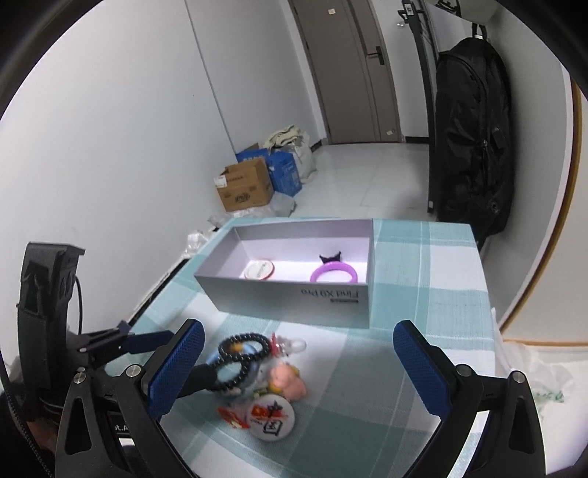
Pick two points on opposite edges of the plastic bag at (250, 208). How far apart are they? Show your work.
True size ≈ 48.6 cm
Edges: (211, 215), (295, 202)
Size in pixels = √((295 - 211)² + (215 - 202)²) = 85 px
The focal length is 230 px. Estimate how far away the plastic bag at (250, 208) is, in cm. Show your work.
Depth = focal length × true size / size in pixels = 230 × 48.6 / 85 = 131.5 cm
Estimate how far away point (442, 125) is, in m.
0.340
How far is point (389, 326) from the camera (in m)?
0.194
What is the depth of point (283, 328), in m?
0.225
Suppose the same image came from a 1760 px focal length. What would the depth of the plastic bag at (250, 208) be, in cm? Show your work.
Depth = focal length × true size / size in pixels = 1760 × 48.6 / 85 = 1006.3 cm
